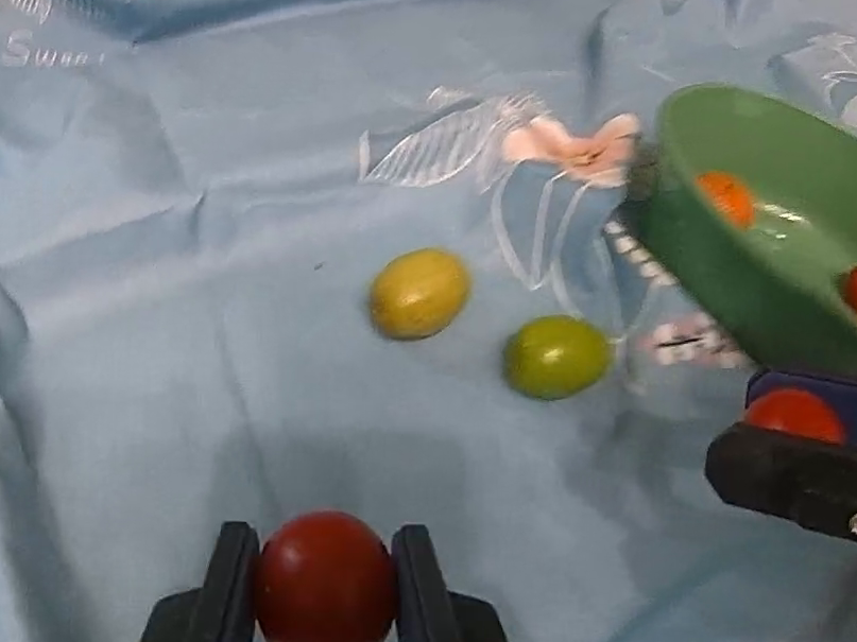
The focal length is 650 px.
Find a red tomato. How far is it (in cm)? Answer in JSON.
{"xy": [322, 579], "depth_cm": 10.6}
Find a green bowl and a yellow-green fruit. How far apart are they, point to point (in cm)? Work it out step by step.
Green bowl: at (836, 206), depth ≈ 30.4 cm
Yellow-green fruit: at (423, 288), depth ≈ 25.6 cm
Difference in the image plane ≈ 28.6 cm
Depth difference = 30.4 - 25.6 = 4.8 cm
Total distance = √(difference in the image plane² + depth difference²) = √(28.6² + 4.8²) = 29.0 cm
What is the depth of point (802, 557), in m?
0.18
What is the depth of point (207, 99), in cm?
38.9
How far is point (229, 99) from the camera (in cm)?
38.7
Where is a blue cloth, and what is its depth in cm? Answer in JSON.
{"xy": [39, 322], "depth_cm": 27.2}
